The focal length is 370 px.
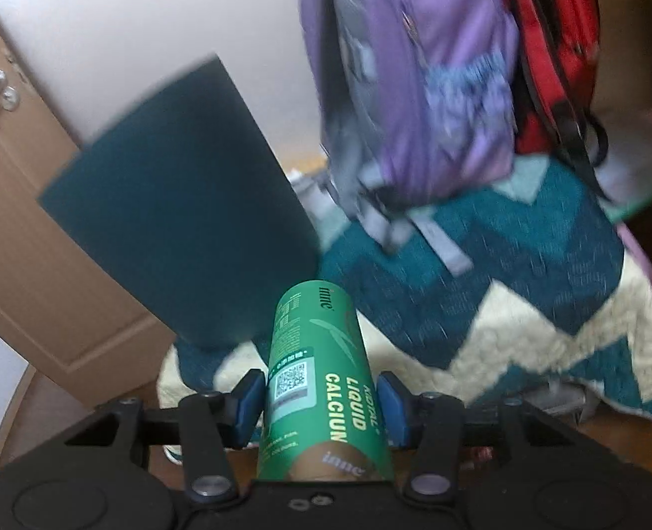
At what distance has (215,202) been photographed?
0.318m

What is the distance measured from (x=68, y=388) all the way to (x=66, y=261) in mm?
610

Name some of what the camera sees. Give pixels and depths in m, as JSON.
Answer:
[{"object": "dark teal bin", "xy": [181, 212], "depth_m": 0.310}, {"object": "green cardboard tube", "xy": [318, 376], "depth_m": 0.117}, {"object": "purple backpack", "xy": [410, 77], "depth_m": 0.343}]

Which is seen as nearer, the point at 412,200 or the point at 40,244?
the point at 412,200

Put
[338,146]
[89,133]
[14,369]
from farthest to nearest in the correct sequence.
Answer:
[14,369] → [89,133] → [338,146]

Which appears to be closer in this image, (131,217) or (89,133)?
(131,217)

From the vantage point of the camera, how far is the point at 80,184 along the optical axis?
27.4cm

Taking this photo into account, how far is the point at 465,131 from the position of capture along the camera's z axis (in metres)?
0.372

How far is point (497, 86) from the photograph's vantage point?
1.159 ft

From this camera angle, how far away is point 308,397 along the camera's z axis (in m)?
0.108

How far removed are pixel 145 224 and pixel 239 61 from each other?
48.6cm

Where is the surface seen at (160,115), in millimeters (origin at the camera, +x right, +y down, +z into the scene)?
(-133, -123, 262)

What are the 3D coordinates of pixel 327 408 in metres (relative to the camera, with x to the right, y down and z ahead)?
(0.000, 0.042, 0.103)

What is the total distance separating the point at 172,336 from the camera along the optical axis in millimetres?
1021

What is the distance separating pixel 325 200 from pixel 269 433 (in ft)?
1.705

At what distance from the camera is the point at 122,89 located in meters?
0.660

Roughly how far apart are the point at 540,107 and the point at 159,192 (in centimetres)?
42.6

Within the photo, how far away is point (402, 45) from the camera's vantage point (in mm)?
323
